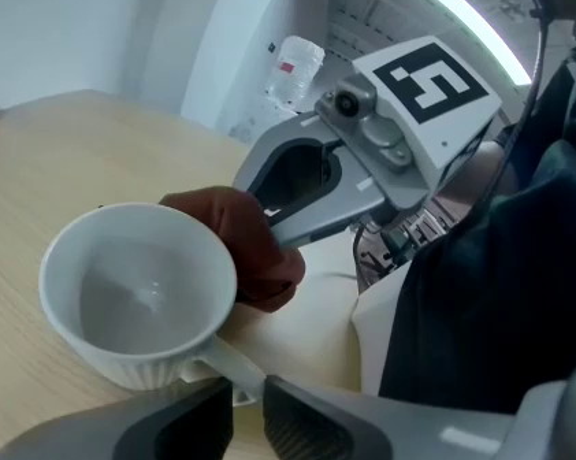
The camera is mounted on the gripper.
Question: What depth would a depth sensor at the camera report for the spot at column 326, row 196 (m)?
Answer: About 0.134 meters

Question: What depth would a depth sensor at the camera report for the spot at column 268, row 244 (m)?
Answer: About 0.117 meters

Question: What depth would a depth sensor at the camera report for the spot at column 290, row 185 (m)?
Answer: About 0.169 meters

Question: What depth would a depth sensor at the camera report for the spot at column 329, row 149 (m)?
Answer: About 0.146 meters

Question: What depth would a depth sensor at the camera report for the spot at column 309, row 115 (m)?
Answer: About 0.153 meters

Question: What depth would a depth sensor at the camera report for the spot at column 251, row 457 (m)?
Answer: About 0.099 meters

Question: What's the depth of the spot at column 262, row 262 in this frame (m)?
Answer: About 0.115 meters

